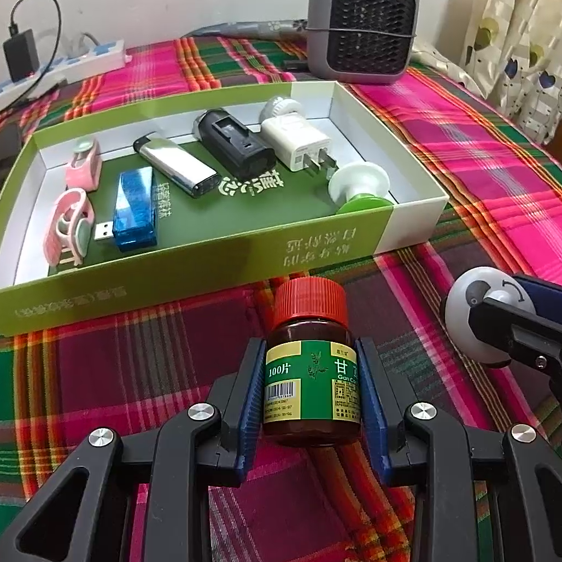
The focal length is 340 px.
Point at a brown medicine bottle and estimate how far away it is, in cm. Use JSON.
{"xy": [310, 370], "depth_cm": 9.4}
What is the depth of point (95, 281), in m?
0.115
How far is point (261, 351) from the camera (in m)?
0.108
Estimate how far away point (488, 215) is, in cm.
21.1
